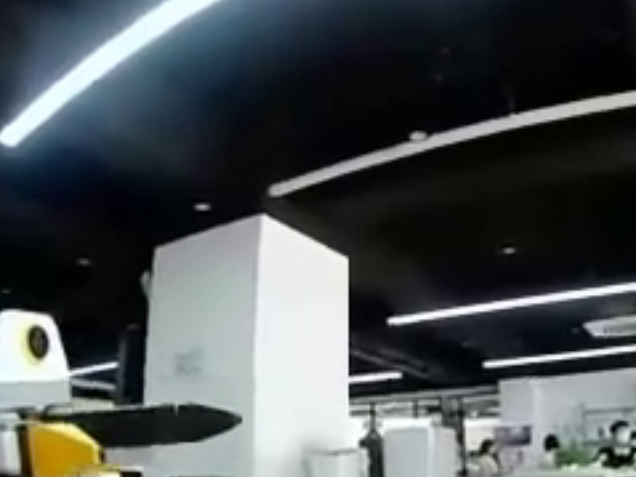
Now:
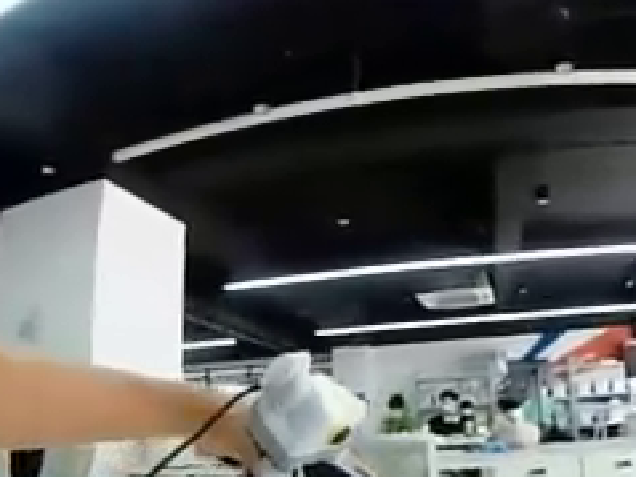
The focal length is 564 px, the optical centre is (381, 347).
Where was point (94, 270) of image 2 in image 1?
[255, 304]
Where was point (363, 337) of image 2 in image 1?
[530, 368]
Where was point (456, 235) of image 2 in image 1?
[620, 260]
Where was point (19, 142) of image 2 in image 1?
[170, 180]
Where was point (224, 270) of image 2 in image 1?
[388, 303]
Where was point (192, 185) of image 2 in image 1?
[353, 217]
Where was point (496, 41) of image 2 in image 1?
out of view
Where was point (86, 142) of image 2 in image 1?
[240, 178]
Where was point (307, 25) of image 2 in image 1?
[455, 48]
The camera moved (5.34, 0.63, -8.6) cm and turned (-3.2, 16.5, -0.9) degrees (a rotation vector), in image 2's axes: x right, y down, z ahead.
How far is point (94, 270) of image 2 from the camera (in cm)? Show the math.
Same point in image 1: (255, 304)
Lens distortion: too large to triangulate
Depth by eye: about 308.9 cm
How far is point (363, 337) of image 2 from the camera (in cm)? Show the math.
Same point in image 1: (530, 368)
Lens distortion: small
Corrected for the turn = (530, 368) rotated by (3.2, -16.5, 0.9) degrees = (364, 337)
Parallax in x = 364 - 363 = 1 px, too small to triangulate
Depth by eye: about 601.2 cm
